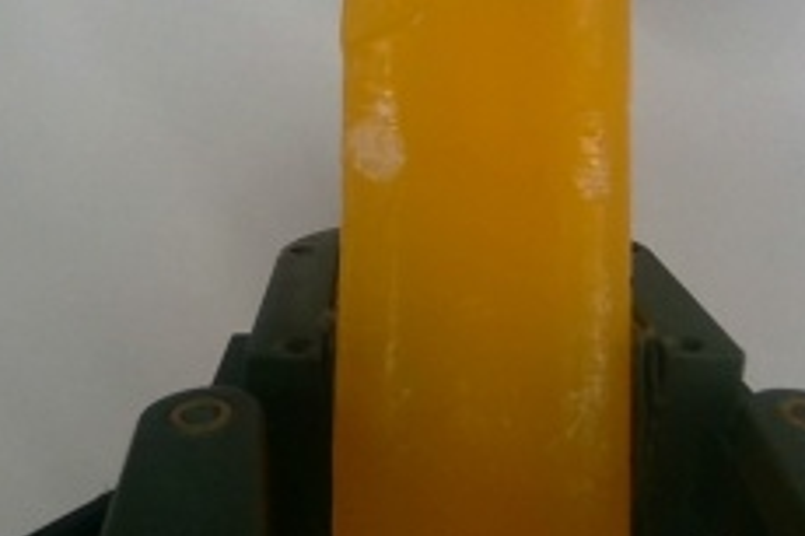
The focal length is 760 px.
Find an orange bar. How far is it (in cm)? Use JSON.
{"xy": [481, 411], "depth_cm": 7.6}
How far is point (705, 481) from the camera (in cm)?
7.8
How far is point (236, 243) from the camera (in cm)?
19.5
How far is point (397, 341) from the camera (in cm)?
7.6
